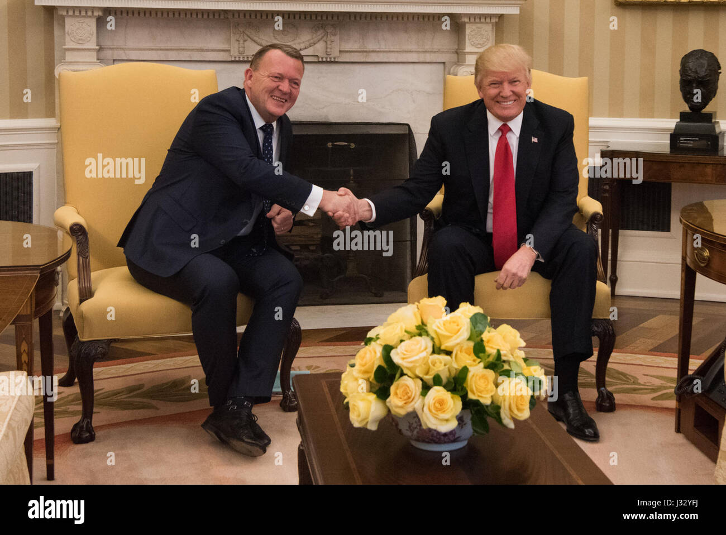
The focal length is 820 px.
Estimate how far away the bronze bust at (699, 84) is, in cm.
399.2
